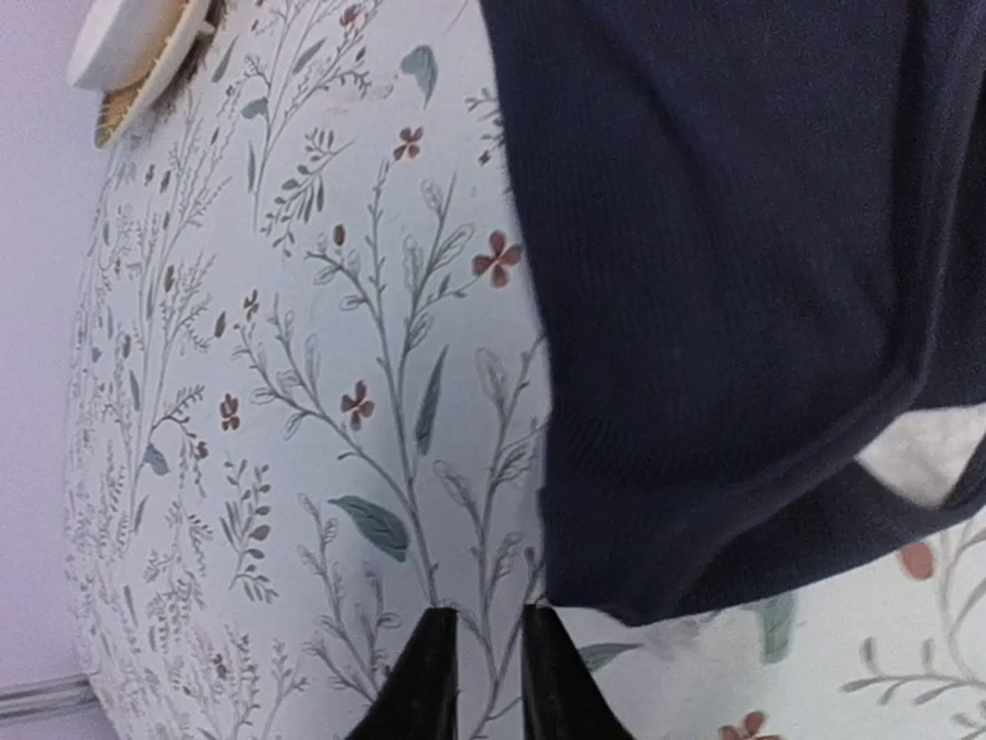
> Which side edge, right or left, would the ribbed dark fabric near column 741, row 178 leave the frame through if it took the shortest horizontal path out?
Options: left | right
right
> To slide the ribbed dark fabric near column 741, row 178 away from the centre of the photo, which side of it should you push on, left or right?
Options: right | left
left
